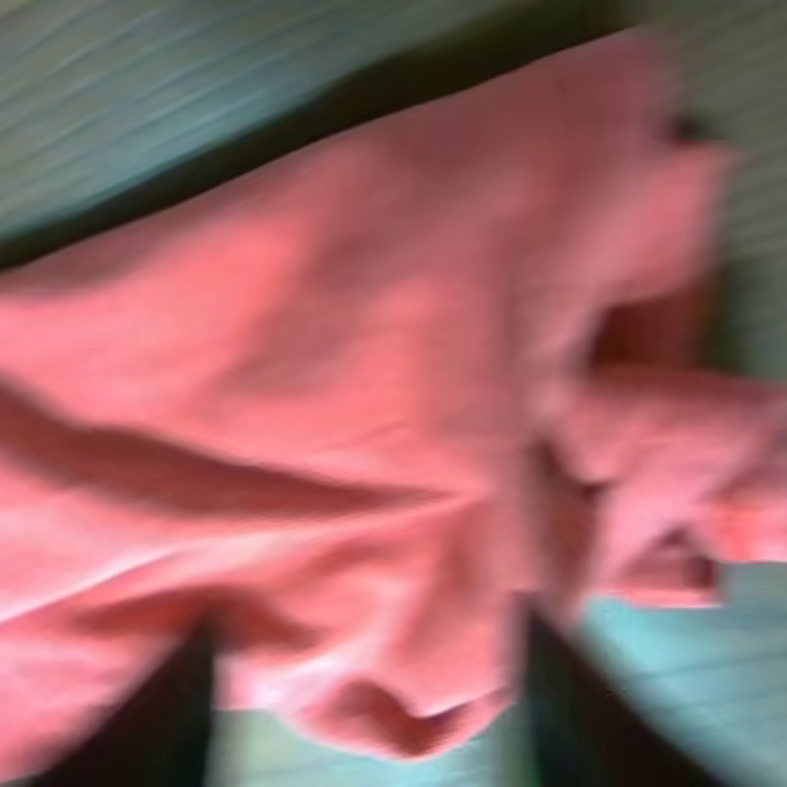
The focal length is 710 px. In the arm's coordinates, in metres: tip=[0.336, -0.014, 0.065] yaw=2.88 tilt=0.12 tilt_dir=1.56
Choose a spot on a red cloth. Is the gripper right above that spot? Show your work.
Red cloth: at (272, 416)
Spot straight below the gripper: (358, 401)
Error right in the image ≈ -0.019 m
Error up in the image ≈ -0.005 m
Image right, in the arm's axes = (cos(yaw), sin(yaw)) = (cos(2.88), sin(2.88)) = (-0.966, 0.259)
Image up, in the arm's axes = (-sin(yaw), cos(yaw)) = (-0.259, -0.966)
Move = error right · image right + error up · image up = -0.019 · (-0.966, 0.259) + (-0.005) · (-0.259, -0.966) = (0.020, 0.000) m
Goal = tip + move = (0.336, -0.014) + (0.020, 0.000) = (0.356, -0.014) m
Length of the move = √(0.020² + 0.000²) = 0.02000 m
Lined up (within 0.02 m)? 0.02000 ≥ 0.02, so no
